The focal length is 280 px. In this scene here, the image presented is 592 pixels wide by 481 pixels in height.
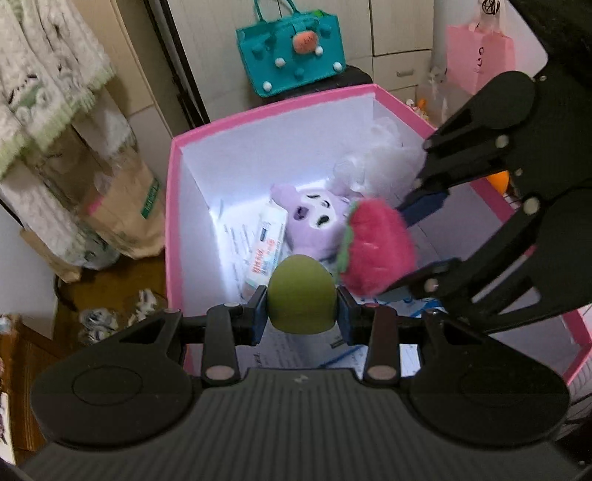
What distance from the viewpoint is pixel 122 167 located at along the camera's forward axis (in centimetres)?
79.6

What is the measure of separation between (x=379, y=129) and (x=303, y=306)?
7.20 inches

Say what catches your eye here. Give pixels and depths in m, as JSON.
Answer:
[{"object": "pink paper bag", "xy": [477, 55], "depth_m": 0.692}, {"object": "purple plush", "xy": [315, 221], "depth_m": 0.235}, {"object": "wipes pack", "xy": [264, 245], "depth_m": 0.221}, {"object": "pink box", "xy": [259, 111], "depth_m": 0.232}, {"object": "teal felt bag", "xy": [292, 48], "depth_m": 0.655}, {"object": "green egg-shaped sponge", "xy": [301, 294], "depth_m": 0.140}]

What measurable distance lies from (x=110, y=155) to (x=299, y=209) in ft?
3.082

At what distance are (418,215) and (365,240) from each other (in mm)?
41

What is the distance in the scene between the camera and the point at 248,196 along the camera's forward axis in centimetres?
29.9

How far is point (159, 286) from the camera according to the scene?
3.381ft

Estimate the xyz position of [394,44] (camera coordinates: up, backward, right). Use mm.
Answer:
(769, -921, 404)

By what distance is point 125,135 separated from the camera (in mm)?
860

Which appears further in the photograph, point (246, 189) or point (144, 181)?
point (144, 181)

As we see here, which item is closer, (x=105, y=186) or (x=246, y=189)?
(x=246, y=189)

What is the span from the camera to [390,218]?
0.512ft

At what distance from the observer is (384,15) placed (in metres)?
0.806

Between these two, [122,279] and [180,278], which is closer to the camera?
[180,278]

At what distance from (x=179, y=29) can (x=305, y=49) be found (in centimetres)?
40.7

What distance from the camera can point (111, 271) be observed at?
1.105m

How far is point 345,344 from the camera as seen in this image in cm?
18.8

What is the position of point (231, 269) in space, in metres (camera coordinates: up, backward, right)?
(-0.039, -0.258, -0.064)
